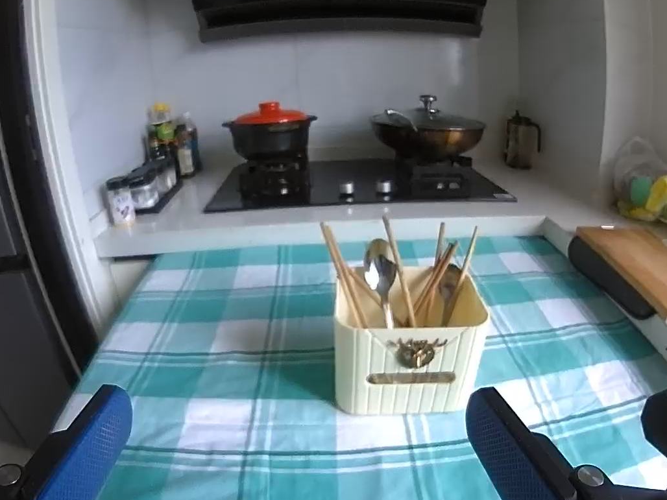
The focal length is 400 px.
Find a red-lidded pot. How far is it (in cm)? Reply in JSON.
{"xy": [272, 131], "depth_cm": 94.9}
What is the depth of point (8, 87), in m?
0.595
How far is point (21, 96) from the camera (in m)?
0.606
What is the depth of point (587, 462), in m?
0.326
